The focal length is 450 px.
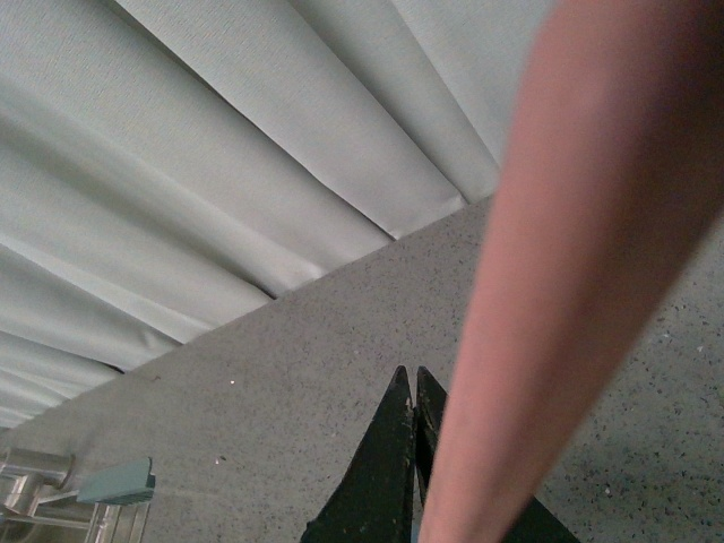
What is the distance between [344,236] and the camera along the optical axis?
1.456 feet

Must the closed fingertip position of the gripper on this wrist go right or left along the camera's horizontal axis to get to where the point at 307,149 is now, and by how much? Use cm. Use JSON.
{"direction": "left", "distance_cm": 5.0}

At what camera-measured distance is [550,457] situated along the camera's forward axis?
69 millimetres

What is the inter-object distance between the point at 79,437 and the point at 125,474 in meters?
0.22

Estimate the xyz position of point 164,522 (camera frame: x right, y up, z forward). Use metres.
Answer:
(-0.215, -0.266, 0.485)

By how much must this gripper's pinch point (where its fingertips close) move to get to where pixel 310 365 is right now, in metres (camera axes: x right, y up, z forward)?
(-0.059, -0.065, 0.346)

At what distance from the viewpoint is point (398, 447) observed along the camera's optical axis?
72 mm

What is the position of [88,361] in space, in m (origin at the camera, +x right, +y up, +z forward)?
(-0.443, -0.136, 0.721)

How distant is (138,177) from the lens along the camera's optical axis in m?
0.41

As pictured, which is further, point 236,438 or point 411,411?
point 236,438

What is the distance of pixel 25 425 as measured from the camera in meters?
0.94

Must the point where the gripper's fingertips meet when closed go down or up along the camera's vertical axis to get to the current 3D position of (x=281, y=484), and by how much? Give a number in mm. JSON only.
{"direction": "down", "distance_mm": 162}

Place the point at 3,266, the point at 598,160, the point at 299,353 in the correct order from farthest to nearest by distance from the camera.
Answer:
the point at 3,266 → the point at 299,353 → the point at 598,160

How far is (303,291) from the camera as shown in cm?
51.1

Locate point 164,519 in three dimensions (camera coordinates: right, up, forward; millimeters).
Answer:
(-216, -265, 487)

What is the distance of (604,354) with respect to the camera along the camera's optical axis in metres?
0.06

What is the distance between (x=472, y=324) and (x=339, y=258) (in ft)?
1.33

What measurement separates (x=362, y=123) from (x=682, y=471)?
0.29 metres

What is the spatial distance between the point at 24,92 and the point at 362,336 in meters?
0.33

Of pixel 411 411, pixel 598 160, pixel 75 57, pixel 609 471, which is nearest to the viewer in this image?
pixel 598 160

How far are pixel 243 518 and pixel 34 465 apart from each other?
468mm

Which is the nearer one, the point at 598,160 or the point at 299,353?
the point at 598,160

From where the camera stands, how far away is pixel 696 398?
23.6 cm

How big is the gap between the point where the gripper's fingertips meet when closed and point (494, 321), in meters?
0.04

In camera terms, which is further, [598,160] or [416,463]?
[416,463]

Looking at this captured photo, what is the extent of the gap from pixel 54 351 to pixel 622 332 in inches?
31.88

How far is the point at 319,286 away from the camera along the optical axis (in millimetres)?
494
